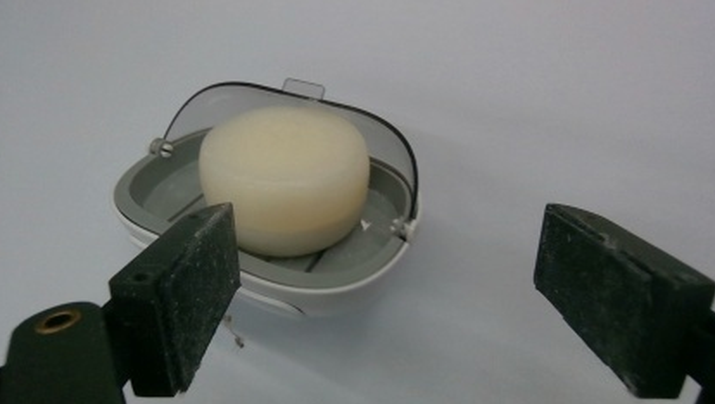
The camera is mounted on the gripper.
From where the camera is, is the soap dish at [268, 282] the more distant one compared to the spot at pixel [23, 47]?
No
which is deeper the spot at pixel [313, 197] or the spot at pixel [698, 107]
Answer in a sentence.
Between the spot at pixel [313, 197] and the spot at pixel [698, 107], the more distant from the lens is the spot at pixel [698, 107].
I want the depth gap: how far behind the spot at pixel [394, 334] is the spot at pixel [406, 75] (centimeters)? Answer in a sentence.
The spot at pixel [406, 75] is farther from the camera than the spot at pixel [394, 334] by 6.5 cm.
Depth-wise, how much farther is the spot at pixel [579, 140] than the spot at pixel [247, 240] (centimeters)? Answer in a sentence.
In this image, the spot at pixel [579, 140] is behind the spot at pixel [247, 240] by roughly 4.5 cm.
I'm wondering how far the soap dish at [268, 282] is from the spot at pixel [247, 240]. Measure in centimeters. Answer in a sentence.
The real-world distance between the spot at pixel [247, 240] and the soap dish at [268, 282] is approximately 2.1 cm.
